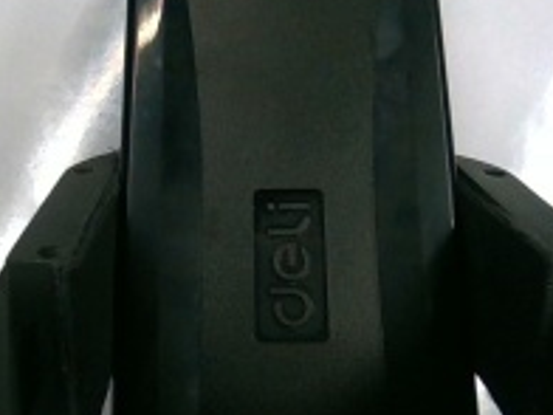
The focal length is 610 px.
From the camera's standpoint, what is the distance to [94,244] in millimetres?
71

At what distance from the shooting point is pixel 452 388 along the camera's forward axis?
76mm

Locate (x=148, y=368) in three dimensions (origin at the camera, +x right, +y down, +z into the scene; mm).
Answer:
(-16, 19, 74)

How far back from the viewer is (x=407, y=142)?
0.08 m

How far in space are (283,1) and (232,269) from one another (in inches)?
1.50

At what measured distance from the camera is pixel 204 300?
75 mm

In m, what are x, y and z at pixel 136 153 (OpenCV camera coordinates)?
(-0.019, -0.007, 0.079)

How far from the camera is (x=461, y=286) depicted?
8.0 centimetres

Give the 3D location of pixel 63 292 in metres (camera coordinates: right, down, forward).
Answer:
(-0.022, 0.009, 0.063)

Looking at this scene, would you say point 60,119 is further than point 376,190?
Yes

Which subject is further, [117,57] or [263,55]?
[117,57]

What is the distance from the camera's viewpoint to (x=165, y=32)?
0.08 meters

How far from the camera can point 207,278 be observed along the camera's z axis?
0.248 ft

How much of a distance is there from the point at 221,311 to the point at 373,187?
25mm

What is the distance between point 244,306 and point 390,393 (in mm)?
20

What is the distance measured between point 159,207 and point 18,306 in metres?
0.02

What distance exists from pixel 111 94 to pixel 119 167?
45mm

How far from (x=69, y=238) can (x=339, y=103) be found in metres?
0.04

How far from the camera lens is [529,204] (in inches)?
3.10

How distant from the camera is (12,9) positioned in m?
0.12
